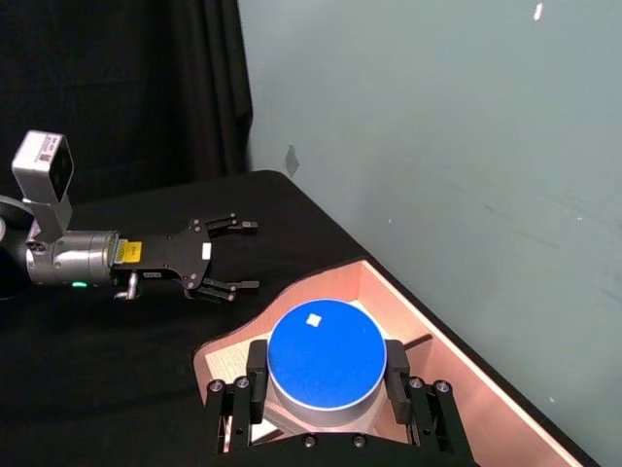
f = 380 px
Q1. Is point (x=179, y=56) less than 440 millimeters from the camera?
A1. No

Q2. Is point (x=448, y=359) less than 160 millimeters from the camera?
A2. No

Q3. Is point (x=349, y=266) less than 200 millimeters from the camera?
A3. No

Q4. Is point (x=244, y=258) less than 280 millimeters from the camera?
A4. No

